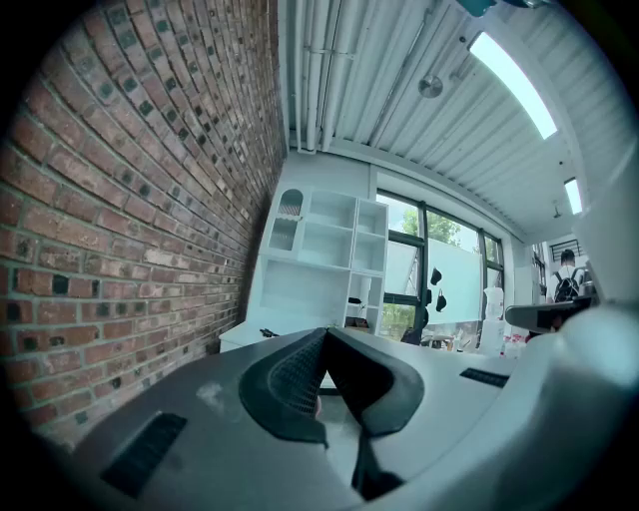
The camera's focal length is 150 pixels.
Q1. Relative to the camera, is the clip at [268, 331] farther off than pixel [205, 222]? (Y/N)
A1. Y

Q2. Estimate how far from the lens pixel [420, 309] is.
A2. Estimated at 1.714 m.

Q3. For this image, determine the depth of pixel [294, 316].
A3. Pixel [294, 316] sits about 1.206 m away.

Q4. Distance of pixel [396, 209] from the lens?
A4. 2.043 m.

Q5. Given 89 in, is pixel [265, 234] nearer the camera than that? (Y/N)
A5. Y

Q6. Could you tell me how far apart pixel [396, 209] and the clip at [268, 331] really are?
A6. Best guess: 2.194 m.

